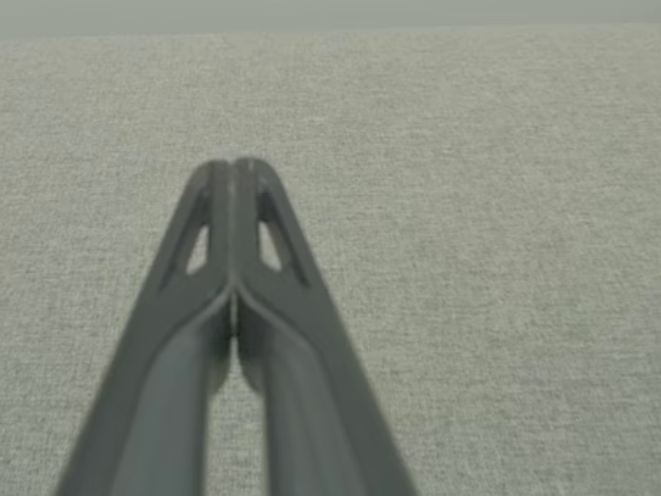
Comparing how far pixel 450,42 and pixel 451,166 are from the camera, the farther is pixel 450,42.
The camera sees pixel 336,265 at a depth of 29 cm.
Measured from the camera, pixel 487,315 is 28 cm away.
Looking through the camera, pixel 79,203 is about 31 cm away.
Pixel 450,42 and pixel 451,166 are 15 cm apart.
Measured point to point, pixel 79,203 and pixel 487,315 are 18 cm apart.
Measured point to point, pixel 597,440 and pixel 460,337 are 5 cm apart.
The picture puts pixel 460,337 at a depth of 27 cm.
